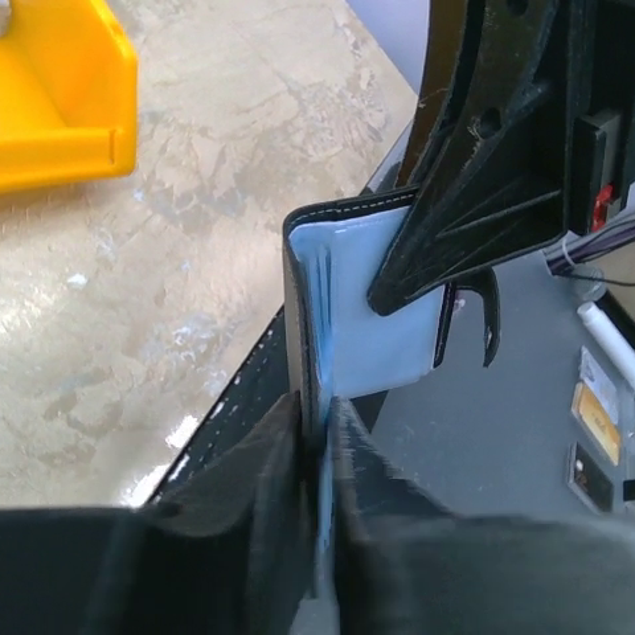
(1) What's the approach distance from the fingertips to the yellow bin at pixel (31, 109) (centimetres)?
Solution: about 21.8 cm
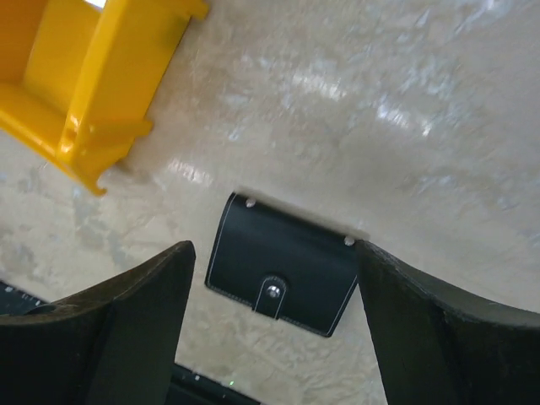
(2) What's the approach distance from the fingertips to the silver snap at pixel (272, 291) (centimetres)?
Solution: about 2.2 cm
